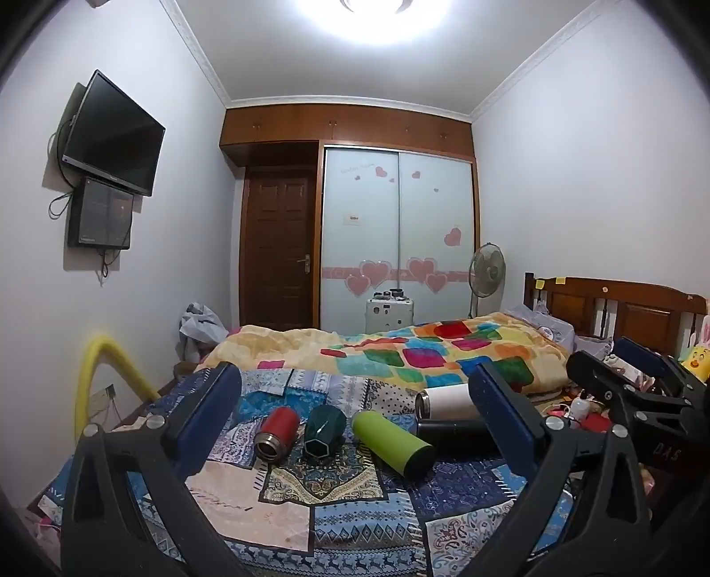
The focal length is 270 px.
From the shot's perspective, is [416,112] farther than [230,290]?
No

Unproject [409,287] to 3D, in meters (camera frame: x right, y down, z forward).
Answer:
(0.486, 0.017, 2.435)

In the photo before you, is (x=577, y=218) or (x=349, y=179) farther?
(x=349, y=179)

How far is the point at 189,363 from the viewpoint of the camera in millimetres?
1675

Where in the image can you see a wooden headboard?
[621, 306]

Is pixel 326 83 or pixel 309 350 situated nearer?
pixel 309 350

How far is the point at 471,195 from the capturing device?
7.990ft

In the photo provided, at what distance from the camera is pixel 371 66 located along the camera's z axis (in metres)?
1.693

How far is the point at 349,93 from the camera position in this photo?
214.4 cm

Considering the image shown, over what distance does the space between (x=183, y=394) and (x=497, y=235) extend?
7.993 feet

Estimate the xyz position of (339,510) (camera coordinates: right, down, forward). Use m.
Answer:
(-0.022, 0.293, 0.266)

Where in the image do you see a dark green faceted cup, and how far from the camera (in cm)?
(323, 437), 39.6 cm

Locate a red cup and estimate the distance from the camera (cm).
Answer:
(276, 433), 38.9 cm

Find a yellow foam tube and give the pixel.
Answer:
[84, 377]

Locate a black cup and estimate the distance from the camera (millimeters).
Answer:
(453, 433), 385 millimeters

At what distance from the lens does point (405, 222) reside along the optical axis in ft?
7.892

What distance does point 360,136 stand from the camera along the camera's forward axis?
2288 mm

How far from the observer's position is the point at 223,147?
2.199m

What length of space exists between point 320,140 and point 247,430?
2.436 meters

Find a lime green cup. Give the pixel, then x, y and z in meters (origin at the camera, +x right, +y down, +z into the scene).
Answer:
(393, 444), at (0.057, 0.241, 0.363)

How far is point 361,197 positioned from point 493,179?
123.7cm

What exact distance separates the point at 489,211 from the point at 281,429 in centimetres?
247.5

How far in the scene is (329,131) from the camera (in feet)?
7.402
